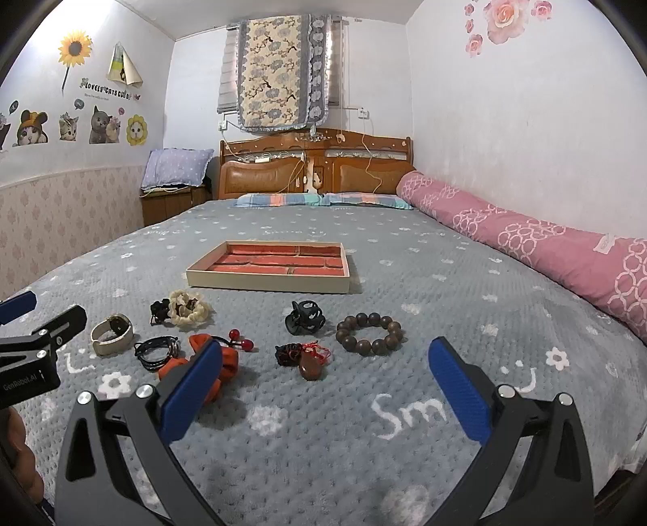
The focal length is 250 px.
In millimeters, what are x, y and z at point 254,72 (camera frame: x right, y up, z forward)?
(-651, 1807, 1749)

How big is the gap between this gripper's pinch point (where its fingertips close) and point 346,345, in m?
0.191

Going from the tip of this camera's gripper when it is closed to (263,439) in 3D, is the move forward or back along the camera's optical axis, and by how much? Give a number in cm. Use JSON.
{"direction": "forward", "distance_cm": 4.6}

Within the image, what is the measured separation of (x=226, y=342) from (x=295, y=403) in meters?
0.138

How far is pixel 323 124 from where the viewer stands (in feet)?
6.672

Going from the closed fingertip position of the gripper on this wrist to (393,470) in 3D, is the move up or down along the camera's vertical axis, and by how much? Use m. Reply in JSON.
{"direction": "down", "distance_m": 0.128}

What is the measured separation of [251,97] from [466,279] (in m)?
2.277

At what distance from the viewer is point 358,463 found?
0.507 feet

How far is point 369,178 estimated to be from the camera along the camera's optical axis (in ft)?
6.658

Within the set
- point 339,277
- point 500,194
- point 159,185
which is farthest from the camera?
point 159,185

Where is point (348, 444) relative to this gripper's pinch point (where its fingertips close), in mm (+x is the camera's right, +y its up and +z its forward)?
(20, -117, 46)

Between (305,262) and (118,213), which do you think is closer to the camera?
(305,262)

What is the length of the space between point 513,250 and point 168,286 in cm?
100.1

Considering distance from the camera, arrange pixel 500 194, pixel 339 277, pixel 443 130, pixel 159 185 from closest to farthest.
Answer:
pixel 339 277, pixel 500 194, pixel 443 130, pixel 159 185

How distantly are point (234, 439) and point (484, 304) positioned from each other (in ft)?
1.492

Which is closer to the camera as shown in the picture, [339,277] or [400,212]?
[339,277]

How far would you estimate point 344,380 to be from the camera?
0.832 feet

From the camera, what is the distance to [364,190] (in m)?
2.043

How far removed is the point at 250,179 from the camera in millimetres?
2018

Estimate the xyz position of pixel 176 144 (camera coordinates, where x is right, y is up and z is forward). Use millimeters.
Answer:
(-1521, 1250, 2020)

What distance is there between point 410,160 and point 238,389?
2.374 metres

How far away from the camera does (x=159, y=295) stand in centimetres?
41.8

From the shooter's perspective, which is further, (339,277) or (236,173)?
(236,173)

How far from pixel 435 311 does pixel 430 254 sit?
34.5 centimetres

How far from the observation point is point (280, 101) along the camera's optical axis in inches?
74.22

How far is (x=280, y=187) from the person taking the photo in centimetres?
202.9

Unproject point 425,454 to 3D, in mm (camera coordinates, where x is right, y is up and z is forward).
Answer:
(86, -160, 155)
